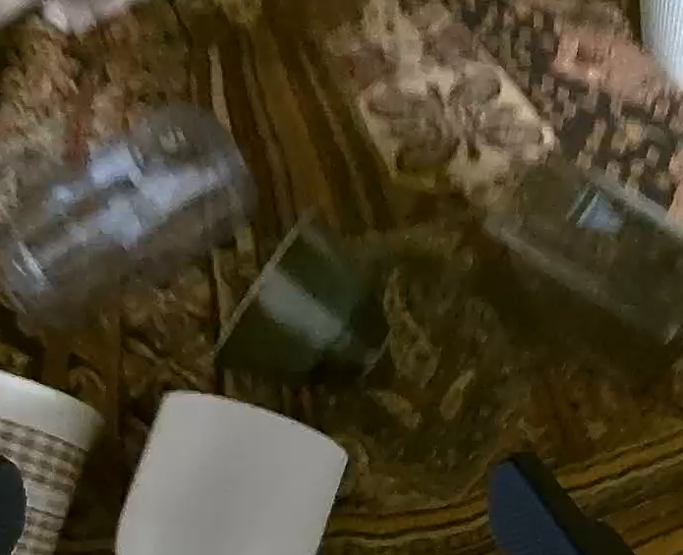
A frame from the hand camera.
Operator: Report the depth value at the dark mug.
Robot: approximately 21 cm
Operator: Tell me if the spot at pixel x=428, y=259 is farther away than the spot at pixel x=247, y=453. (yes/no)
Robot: yes
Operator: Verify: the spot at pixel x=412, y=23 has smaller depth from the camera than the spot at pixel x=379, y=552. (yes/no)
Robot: no
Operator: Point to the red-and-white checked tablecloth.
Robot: I can't spot any red-and-white checked tablecloth.
